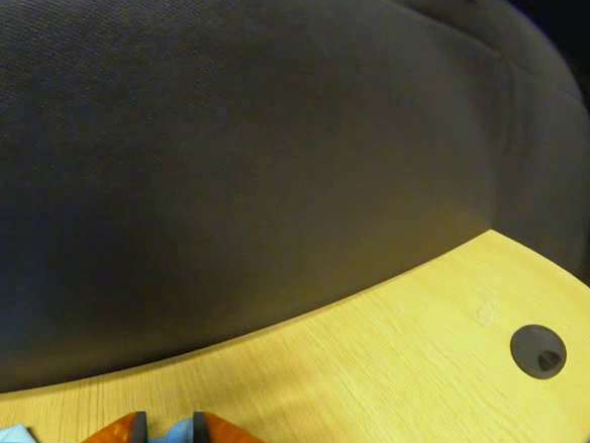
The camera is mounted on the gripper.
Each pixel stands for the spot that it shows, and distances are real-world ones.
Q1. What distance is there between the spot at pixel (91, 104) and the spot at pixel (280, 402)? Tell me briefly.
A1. roughly 18.5 cm

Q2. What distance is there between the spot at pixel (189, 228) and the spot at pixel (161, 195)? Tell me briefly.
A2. roughly 2.3 cm

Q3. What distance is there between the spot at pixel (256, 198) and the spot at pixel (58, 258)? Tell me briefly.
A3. roughly 8.9 cm

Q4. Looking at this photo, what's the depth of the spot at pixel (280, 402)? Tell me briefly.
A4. The camera is 15.9 cm from the spot at pixel (280, 402).

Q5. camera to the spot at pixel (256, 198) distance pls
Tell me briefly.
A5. Maybe 14.1 cm.

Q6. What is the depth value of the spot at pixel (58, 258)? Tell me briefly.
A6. That's 10.3 cm.

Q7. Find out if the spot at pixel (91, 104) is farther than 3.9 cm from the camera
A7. yes

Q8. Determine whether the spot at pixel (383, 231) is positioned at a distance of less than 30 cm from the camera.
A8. yes

